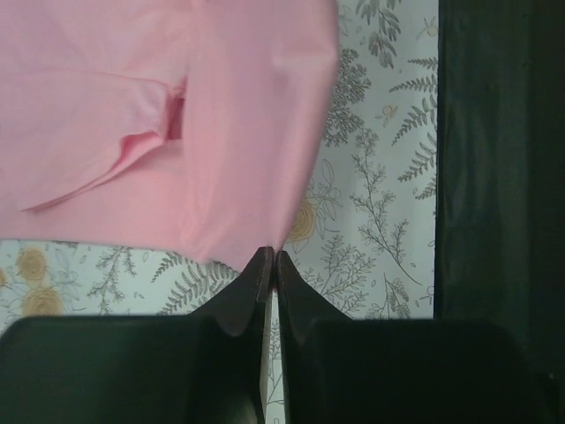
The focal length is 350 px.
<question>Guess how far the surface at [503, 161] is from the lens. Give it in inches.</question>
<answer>About 10.4 inches.</answer>
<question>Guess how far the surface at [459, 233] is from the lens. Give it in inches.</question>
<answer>About 10.5 inches.</answer>
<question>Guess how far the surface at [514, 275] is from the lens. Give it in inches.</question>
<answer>About 10.2 inches.</answer>
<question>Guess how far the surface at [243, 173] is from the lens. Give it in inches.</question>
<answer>About 10.3 inches.</answer>
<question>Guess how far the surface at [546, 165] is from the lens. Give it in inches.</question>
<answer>About 10.2 inches.</answer>
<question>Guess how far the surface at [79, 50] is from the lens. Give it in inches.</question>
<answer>About 12.0 inches.</answer>
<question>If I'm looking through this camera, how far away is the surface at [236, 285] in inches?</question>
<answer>The surface at [236, 285] sits about 3.9 inches away.</answer>
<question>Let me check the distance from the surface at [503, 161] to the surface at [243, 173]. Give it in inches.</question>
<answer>roughly 7.9 inches</answer>
